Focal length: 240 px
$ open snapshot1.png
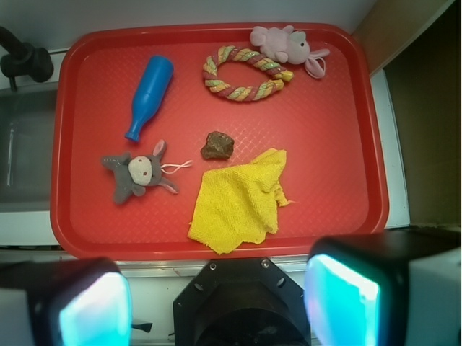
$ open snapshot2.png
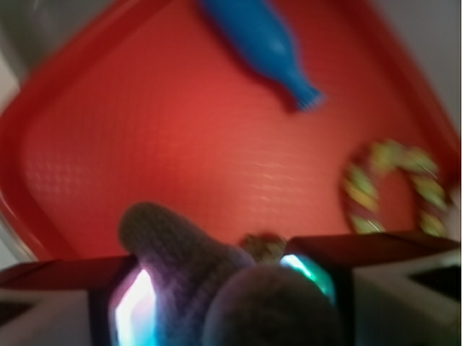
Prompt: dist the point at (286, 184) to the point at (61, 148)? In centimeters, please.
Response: Approximately 15.3 cm.

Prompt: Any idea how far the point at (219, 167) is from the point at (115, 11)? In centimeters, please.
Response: Approximately 11.7 cm.

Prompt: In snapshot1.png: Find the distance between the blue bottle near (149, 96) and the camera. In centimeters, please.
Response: Approximately 26.5 cm.

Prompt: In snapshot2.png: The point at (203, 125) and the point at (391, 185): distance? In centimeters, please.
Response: Approximately 13.6 cm.

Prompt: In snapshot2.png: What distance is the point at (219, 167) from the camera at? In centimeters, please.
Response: Approximately 15.7 cm.

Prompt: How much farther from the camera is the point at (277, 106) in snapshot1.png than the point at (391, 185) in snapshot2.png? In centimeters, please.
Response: 13.2 cm.

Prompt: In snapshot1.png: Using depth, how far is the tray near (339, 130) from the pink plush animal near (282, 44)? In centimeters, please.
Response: Approximately 12.7 cm.

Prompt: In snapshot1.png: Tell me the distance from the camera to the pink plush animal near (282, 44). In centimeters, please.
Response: Approximately 28.5 cm.

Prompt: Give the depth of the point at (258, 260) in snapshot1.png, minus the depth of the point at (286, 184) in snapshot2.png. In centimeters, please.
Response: 10.3 cm.

